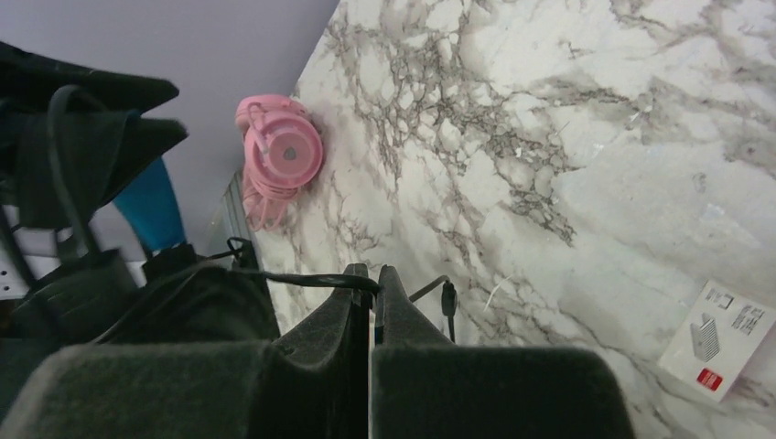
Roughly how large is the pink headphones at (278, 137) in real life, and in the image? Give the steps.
True size ≈ 16.2 cm
Edges: (275, 95), (285, 211)
Size in pixels = √((285 - 275)² + (211 - 95)²) = 116 px
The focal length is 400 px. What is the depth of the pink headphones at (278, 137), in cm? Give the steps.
Depth = focal length · true size / size in pixels = 400 · 16.2 / 116 = 55.9 cm
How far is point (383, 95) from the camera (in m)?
0.49
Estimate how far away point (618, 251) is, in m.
0.26
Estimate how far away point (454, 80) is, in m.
0.40
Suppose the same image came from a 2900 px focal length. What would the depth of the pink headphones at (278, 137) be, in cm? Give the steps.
Depth = focal length · true size / size in pixels = 2900 · 16.2 / 116 = 405.0 cm
